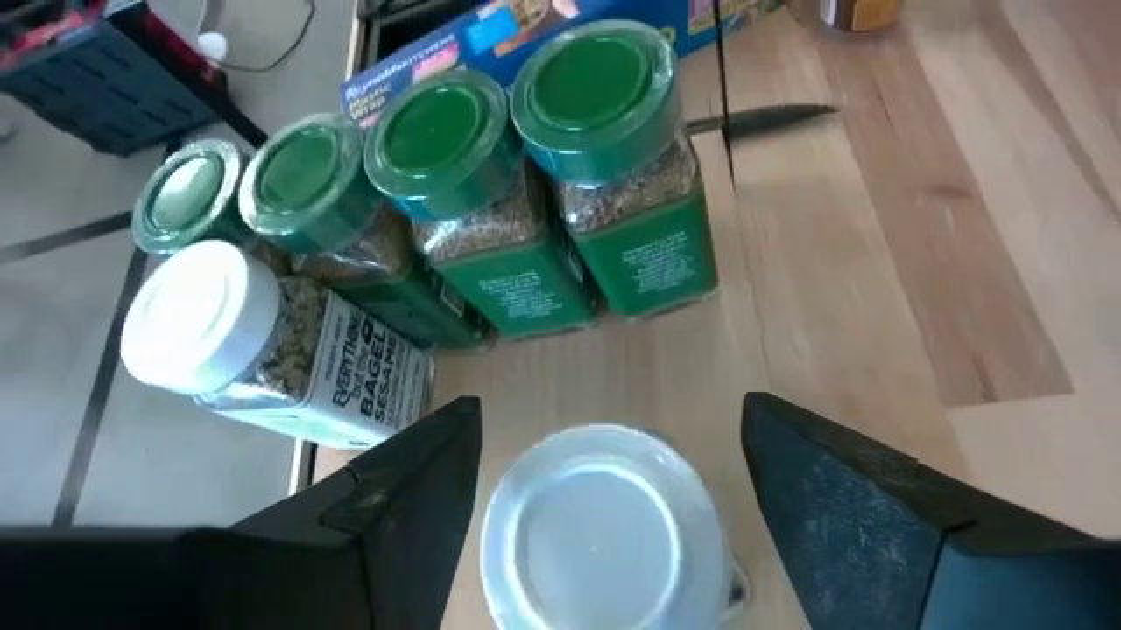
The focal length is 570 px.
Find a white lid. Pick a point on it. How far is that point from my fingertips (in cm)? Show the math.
Where the fingertips would meet: at (617, 420), depth ~ 11.0 cm
White lid: at (204, 308), depth ~ 15.2 cm
Forward = object depth - fingertip depth = 15.2 - 11.0 = 4.2 cm
Right of the fingertips ~ -10.7 cm
Down from the fingertips ~ -2.2 cm
Total distance = sqrt(forward**2 + right**2 + down**2) = sqrt(4.2**2 + (-10.7)**2 + (-2.2)**2) = 11.7 cm
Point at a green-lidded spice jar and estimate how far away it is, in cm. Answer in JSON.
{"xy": [598, 98], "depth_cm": 14.3}
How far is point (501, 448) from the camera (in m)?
0.225
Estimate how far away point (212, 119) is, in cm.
197.6
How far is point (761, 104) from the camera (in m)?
0.308
